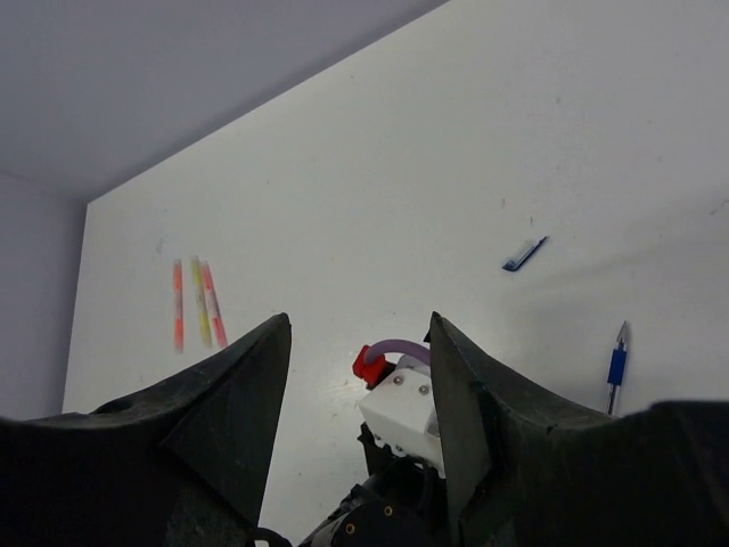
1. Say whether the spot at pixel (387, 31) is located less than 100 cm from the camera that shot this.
Yes.
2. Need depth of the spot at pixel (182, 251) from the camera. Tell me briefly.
I'd estimate 71.6 cm.
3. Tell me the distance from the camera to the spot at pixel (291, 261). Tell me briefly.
59.4 cm.
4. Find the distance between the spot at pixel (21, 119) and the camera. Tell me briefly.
70.8 cm, roughly.
